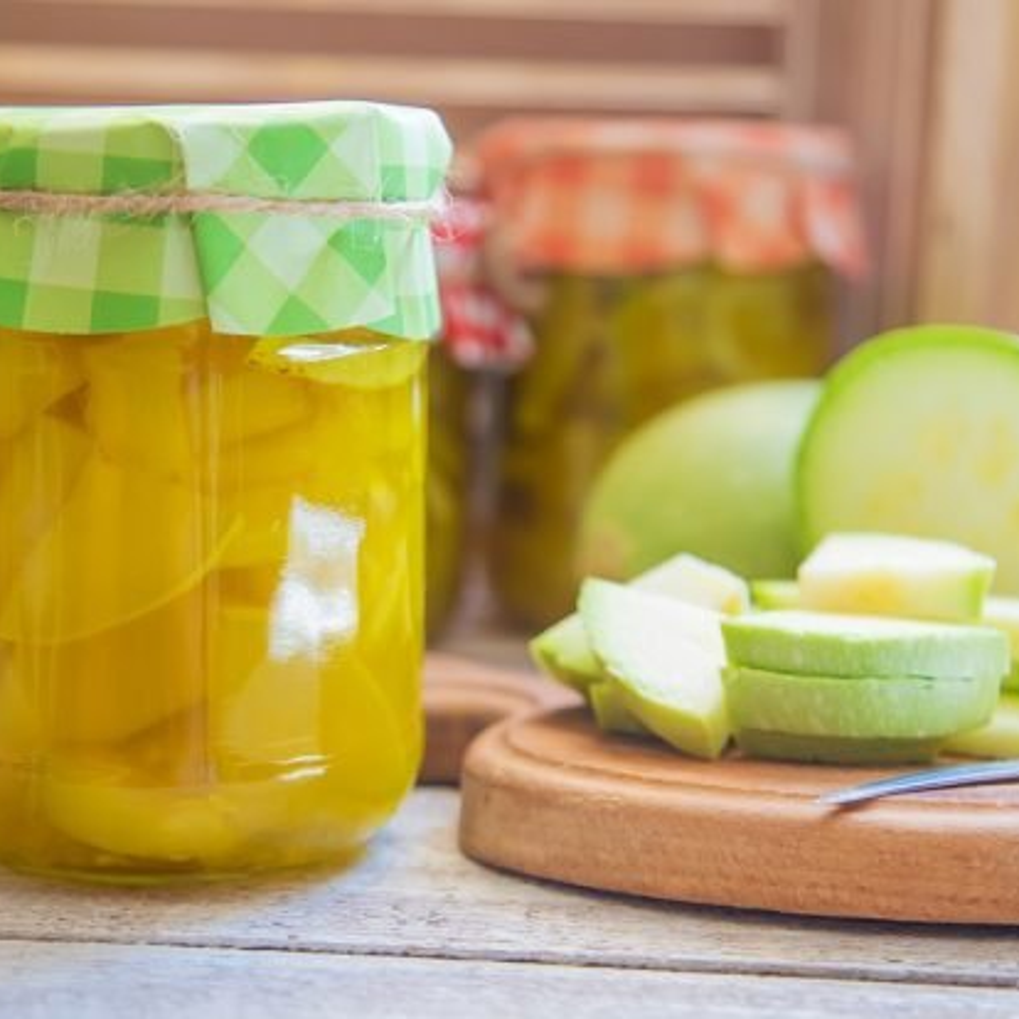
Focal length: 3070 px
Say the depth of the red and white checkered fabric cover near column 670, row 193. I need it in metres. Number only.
0.763
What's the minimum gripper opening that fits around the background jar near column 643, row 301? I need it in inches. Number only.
3.7
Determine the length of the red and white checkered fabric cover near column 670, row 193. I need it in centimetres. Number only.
9.2
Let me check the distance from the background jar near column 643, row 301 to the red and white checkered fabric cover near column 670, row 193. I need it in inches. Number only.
1.1
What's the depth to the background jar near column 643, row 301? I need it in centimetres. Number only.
76.8
